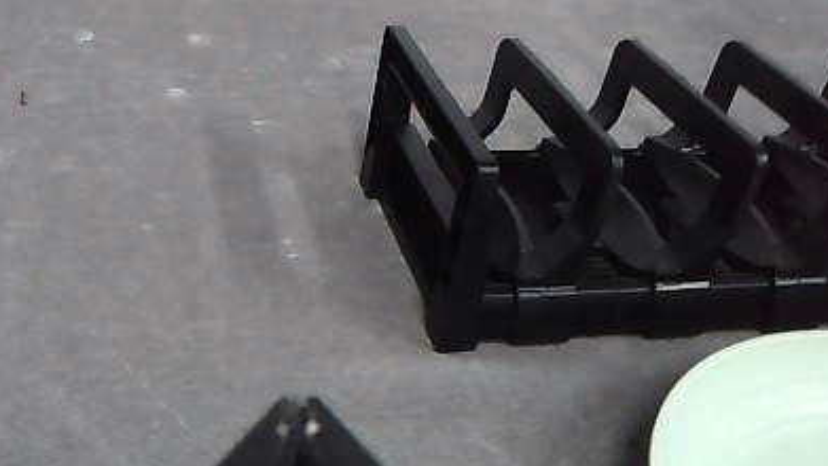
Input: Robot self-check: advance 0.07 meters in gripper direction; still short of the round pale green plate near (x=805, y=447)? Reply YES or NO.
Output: YES
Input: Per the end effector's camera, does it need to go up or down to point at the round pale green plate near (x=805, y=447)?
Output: down
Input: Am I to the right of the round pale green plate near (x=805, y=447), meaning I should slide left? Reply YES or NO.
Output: NO
